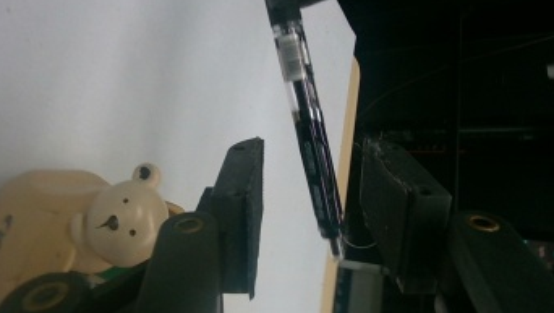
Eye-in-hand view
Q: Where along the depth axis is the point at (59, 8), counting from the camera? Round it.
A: 19 cm
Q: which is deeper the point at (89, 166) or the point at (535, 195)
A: The point at (535, 195)
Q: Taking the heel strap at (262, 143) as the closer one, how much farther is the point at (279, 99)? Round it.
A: Heel strap not found
